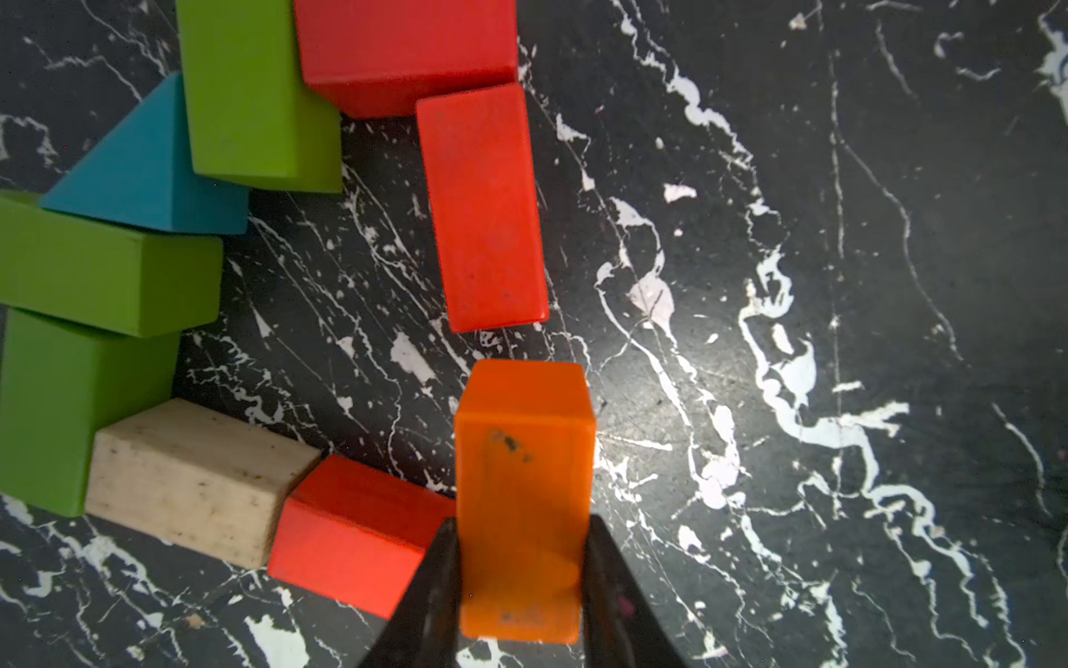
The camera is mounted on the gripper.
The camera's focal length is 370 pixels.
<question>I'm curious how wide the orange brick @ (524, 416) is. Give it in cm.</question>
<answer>2.8</answer>
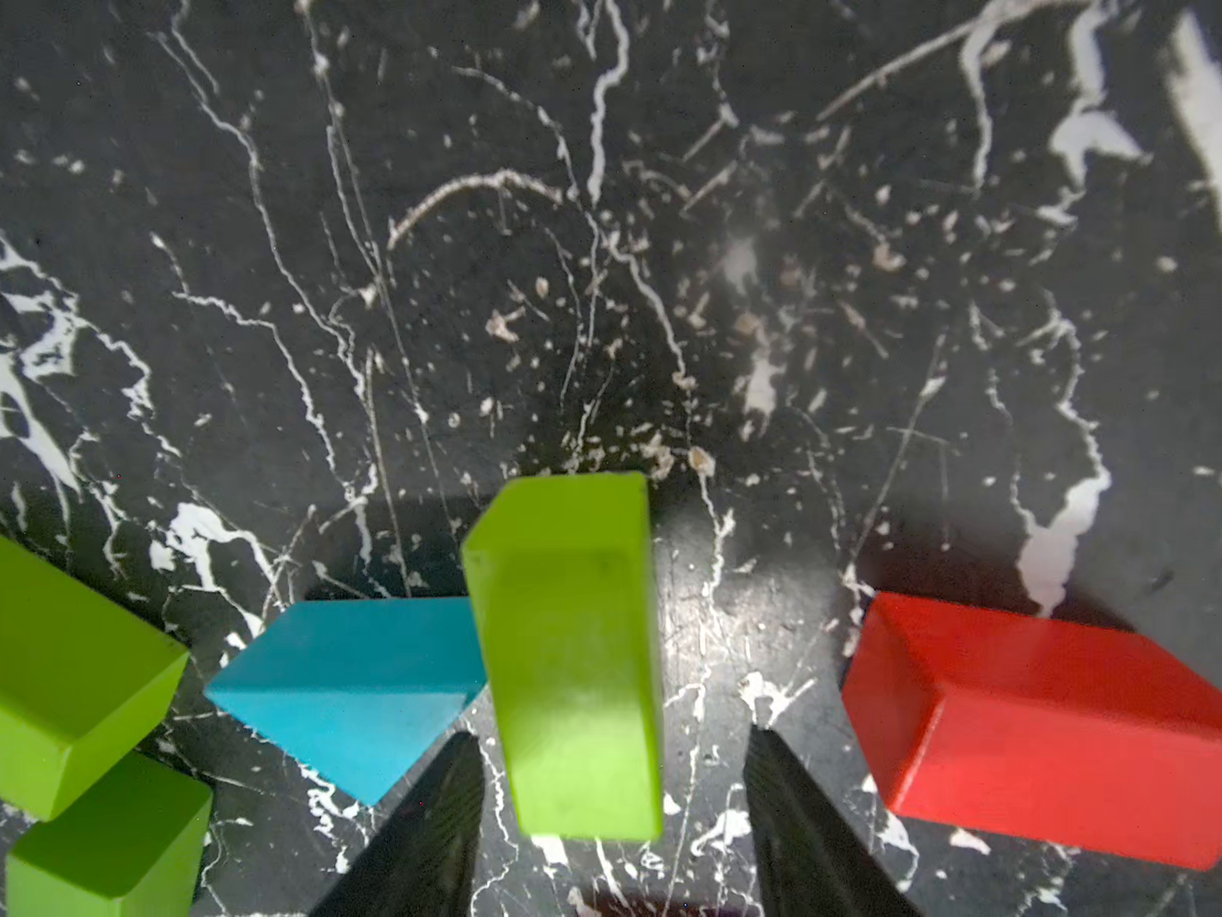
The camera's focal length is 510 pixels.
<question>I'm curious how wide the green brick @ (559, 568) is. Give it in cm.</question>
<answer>2.8</answer>
